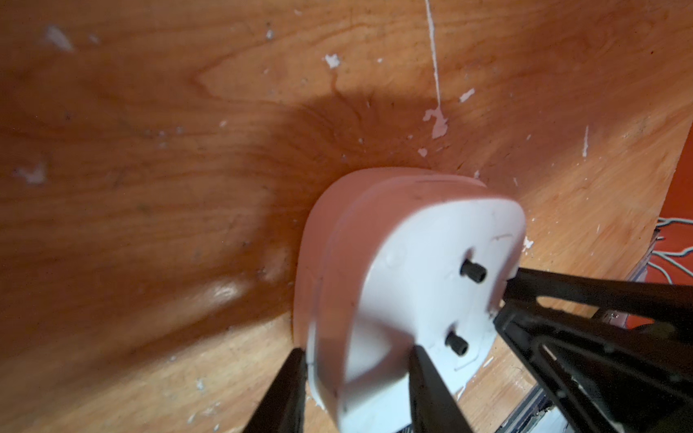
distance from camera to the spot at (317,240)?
0.093m
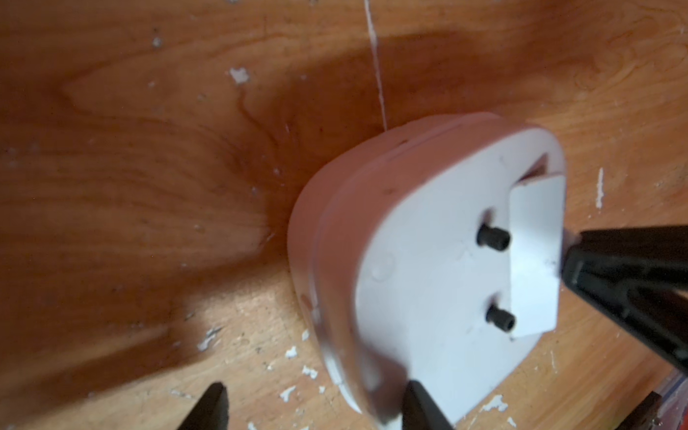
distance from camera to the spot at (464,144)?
0.096m
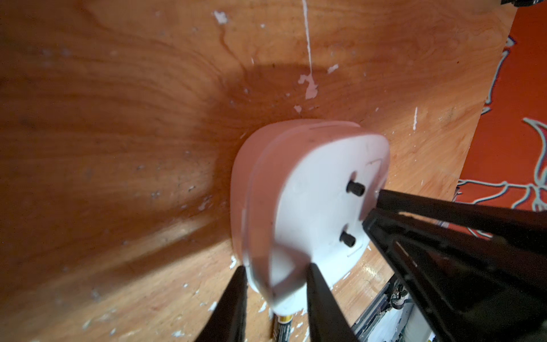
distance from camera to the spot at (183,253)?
0.093m
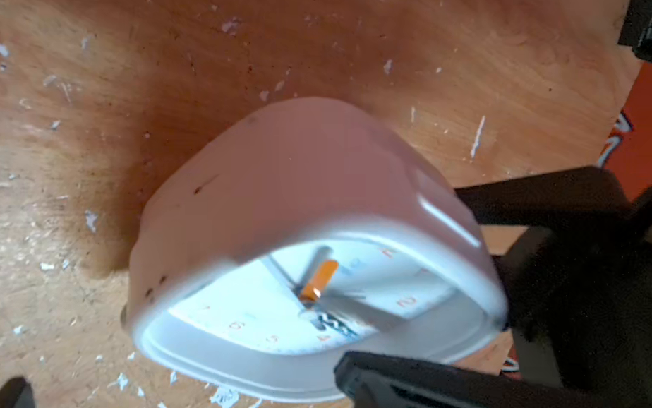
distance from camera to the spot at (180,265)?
0.122m
